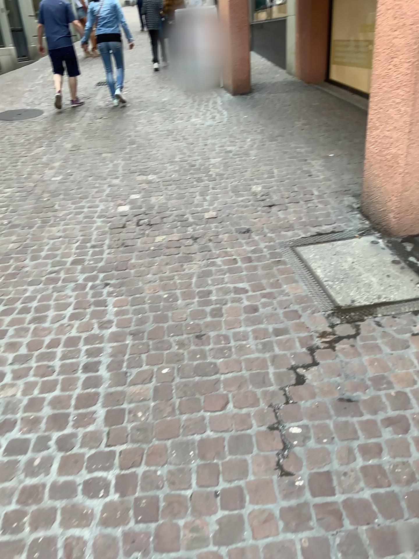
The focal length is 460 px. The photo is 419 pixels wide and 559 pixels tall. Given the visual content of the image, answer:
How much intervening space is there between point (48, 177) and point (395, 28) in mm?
3335

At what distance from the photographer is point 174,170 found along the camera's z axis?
14.8 feet

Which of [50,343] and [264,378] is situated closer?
[264,378]

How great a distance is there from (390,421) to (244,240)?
168cm

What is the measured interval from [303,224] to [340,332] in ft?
4.01

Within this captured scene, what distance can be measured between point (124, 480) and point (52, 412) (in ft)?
1.62

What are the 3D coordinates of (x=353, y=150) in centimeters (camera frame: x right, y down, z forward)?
(143, -121, 458)

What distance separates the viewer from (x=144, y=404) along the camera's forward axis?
1.98 m

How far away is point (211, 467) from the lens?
1684 mm

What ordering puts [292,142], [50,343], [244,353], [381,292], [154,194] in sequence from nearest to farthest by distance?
1. [244,353]
2. [50,343]
3. [381,292]
4. [154,194]
5. [292,142]

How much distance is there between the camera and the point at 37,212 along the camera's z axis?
12.9ft

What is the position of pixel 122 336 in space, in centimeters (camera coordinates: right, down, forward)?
(-45, 32, 239)

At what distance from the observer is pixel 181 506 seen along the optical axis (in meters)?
1.57

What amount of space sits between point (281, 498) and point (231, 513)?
176 millimetres

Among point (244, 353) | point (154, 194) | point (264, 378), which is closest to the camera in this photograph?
point (264, 378)

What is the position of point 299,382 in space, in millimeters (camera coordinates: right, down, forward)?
(393, 473, 2016)

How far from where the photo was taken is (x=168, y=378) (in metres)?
2.11

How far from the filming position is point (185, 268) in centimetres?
292

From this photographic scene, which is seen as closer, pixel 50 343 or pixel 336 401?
pixel 336 401

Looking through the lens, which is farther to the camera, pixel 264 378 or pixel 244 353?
pixel 244 353

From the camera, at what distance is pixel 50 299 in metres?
2.74

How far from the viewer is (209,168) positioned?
176 inches

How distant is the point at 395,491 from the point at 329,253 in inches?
65.7
